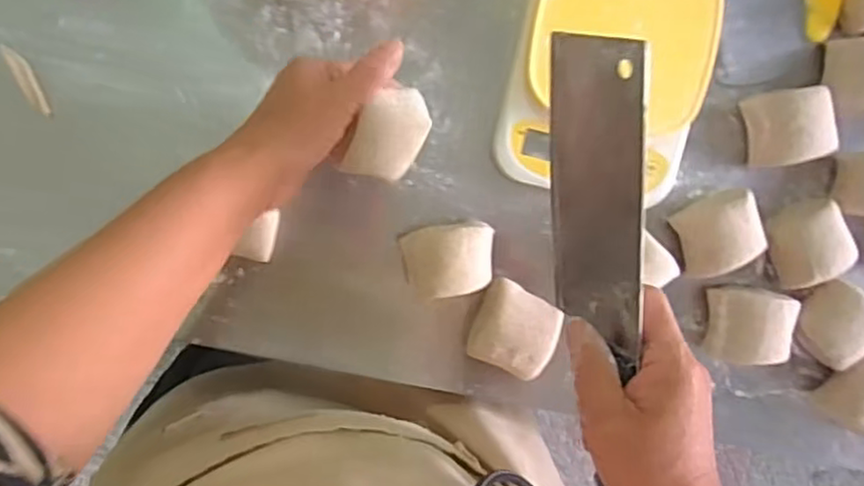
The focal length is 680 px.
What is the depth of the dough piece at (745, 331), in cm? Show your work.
Opposite edges: (706, 326), (795, 326)
Actual size ~ 7.4 cm
Apparent size = 795 - 706 = 89 px
Depth = focal length * actual size / apparent size = 680 * 7.4 / 89 = 56.5 cm
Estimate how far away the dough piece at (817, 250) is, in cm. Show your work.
Opposite edges: (769, 260), (848, 227)
Actual size ~ 7.0 cm
Apparent size = sqrt((848 - 769)**2 + (260 - 227)**2) = 86 px
Depth = focal length * actual size / apparent size = 680 * 7.0 / 86 = 55.3 cm
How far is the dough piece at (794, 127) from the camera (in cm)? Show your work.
Opposite edges: (745, 135), (836, 121)
Actual size ~ 7.5 cm
Apparent size = sqrt((836 - 745)**2 + (135 - 121)**2) = 92 px
Depth = focal length * actual size / apparent size = 680 * 7.5 / 92 = 55.4 cm
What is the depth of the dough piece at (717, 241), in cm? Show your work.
Opposite edges: (680, 250), (762, 223)
Actual size ~ 7.0 cm
Apparent size = sqrt((762 - 680)**2 + (250 - 223)**2) = 86 px
Depth = focal length * actual size / apparent size = 680 * 7.0 / 86 = 55.3 cm
